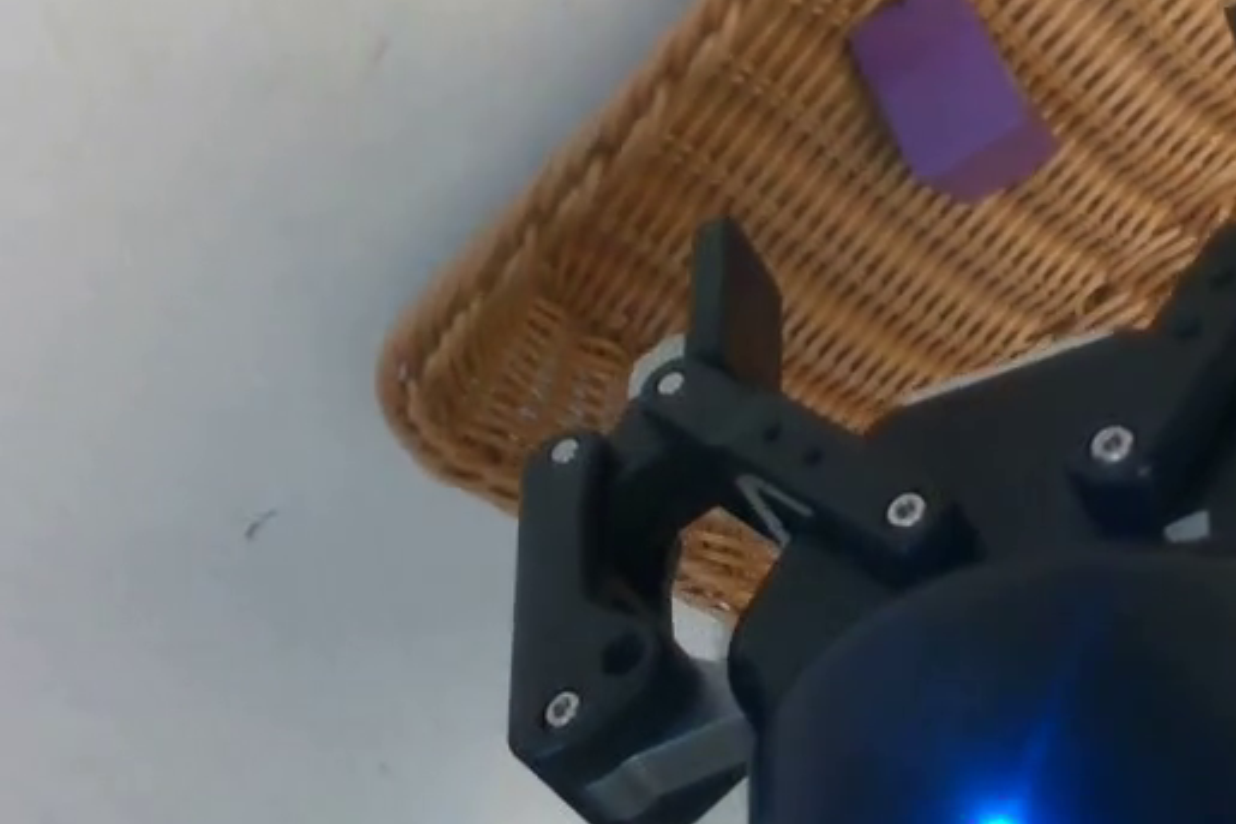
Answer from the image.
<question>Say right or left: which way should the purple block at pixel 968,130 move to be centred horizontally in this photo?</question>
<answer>left</answer>
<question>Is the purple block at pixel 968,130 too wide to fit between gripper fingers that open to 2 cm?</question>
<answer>Yep.</answer>
